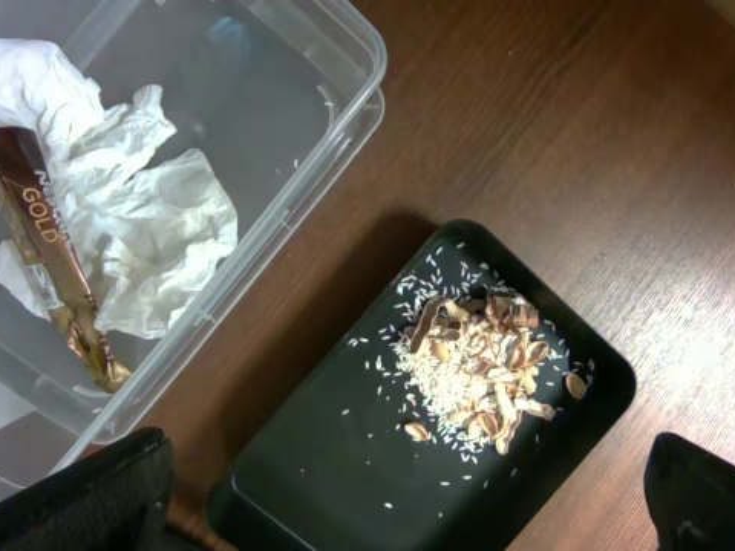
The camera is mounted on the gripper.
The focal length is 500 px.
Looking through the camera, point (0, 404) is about 33cm away.
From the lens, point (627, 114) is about 37cm away.
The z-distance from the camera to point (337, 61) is 35cm.
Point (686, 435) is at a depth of 38cm.
